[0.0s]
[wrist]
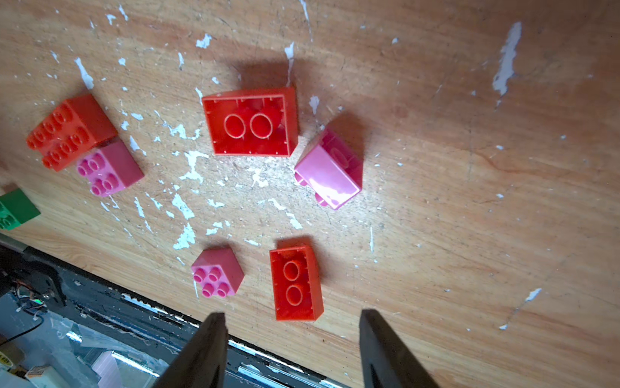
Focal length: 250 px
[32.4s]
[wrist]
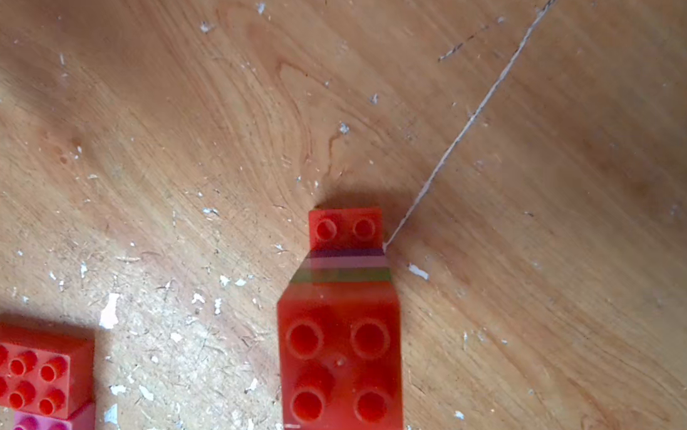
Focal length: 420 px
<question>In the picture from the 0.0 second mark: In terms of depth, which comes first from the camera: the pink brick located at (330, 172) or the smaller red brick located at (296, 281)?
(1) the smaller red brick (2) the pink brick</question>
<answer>(2) the pink brick</answer>
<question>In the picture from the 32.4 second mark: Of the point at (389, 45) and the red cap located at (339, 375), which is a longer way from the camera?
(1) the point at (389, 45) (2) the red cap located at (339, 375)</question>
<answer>(1) the point at (389, 45)</answer>
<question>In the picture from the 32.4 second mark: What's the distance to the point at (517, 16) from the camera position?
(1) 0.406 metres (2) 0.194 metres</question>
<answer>(2) 0.194 metres</answer>
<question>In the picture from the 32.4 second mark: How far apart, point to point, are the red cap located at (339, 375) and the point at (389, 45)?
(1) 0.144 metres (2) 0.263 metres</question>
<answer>(1) 0.144 metres</answer>
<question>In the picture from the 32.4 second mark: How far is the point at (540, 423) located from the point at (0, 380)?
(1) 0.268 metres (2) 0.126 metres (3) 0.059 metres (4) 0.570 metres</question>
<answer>(1) 0.268 metres</answer>
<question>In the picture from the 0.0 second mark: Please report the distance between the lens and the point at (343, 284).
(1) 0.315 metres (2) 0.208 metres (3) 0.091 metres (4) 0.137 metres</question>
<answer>(2) 0.208 metres</answer>
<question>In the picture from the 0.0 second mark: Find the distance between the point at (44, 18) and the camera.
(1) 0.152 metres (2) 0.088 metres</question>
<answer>(1) 0.152 metres</answer>
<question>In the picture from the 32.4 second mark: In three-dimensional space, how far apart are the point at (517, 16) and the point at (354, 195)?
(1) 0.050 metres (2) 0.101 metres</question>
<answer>(2) 0.101 metres</answer>
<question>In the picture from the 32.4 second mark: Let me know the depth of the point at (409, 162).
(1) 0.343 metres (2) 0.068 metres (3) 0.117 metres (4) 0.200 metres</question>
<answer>(4) 0.200 metres</answer>
